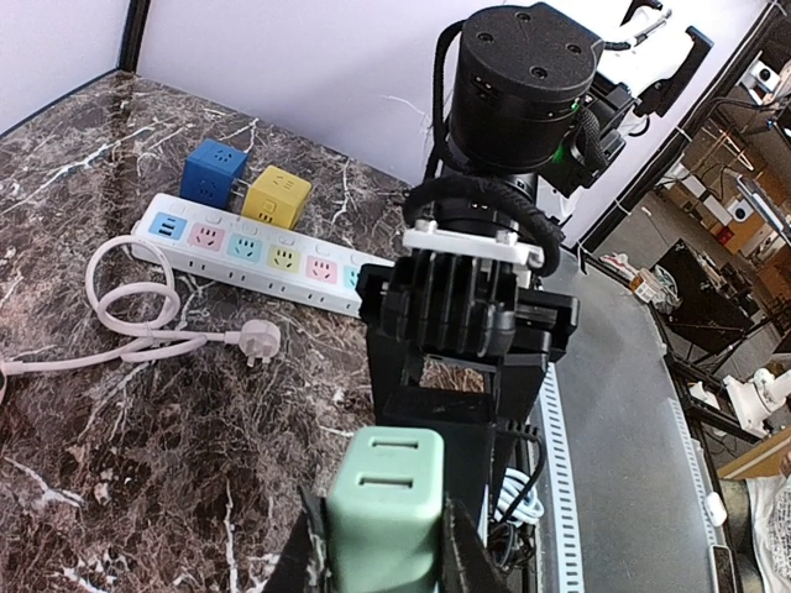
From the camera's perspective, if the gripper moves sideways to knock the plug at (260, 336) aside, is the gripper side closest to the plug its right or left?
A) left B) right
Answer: A
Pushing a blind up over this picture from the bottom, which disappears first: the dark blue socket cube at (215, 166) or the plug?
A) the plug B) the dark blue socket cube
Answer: A
